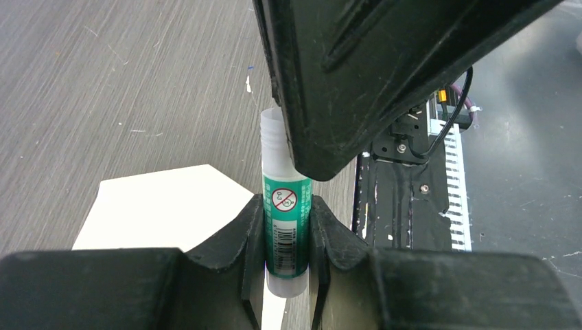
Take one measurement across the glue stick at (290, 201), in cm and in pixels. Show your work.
Real span ≈ 1.8 cm
Edge pixels: (263, 203), (310, 201)
Span in the image = √((310 − 263)² + (203 − 201)²) = 47 px
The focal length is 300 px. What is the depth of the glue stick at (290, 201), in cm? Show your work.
Distance = focal length × real span ÷ span in the image = 300 × 1.8 ÷ 47 = 11.5 cm
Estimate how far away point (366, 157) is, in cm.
36.0
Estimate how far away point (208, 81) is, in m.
0.391
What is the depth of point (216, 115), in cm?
37.1
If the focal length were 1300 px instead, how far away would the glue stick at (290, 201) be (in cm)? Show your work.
Distance = focal length × real span ÷ span in the image = 1300 × 1.8 ÷ 47 = 49.8 cm
